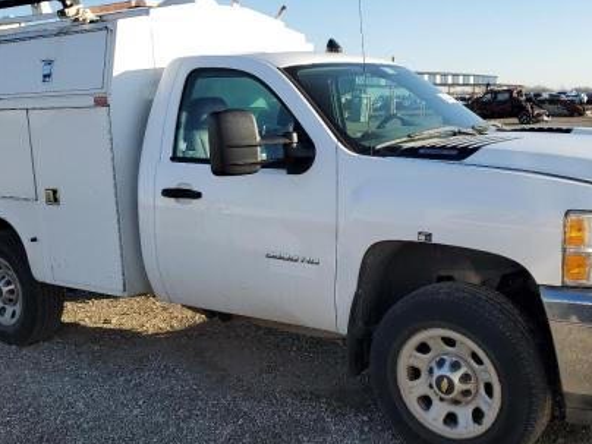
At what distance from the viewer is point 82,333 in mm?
6100

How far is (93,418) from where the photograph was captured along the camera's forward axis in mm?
4438

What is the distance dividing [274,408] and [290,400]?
0.14 meters

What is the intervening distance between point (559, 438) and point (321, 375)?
162cm

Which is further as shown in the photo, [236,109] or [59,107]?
[59,107]

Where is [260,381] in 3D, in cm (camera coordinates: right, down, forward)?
(-23, 105, 486)

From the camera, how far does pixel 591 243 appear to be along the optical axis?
313 cm

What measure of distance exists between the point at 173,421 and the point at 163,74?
7.12ft

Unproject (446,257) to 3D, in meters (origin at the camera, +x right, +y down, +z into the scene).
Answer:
(0.77, 0.18, 3.79)

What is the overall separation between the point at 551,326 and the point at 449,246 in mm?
656

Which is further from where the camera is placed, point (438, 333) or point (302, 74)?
point (302, 74)

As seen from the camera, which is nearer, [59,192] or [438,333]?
[438,333]

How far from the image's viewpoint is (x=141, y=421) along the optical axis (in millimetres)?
4360

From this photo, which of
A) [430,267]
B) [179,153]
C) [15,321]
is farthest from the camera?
[15,321]

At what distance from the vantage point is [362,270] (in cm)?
384

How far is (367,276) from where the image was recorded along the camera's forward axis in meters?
3.84

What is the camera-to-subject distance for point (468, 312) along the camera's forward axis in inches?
135

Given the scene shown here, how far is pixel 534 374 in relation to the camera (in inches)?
131

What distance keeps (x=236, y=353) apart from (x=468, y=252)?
2363 millimetres

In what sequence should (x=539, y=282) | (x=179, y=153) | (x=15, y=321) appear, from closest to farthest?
(x=539, y=282), (x=179, y=153), (x=15, y=321)

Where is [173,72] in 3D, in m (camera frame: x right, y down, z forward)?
(-0.77, -0.94, 4.70)

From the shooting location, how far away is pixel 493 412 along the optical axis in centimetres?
346

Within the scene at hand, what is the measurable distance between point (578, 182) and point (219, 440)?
7.58 ft
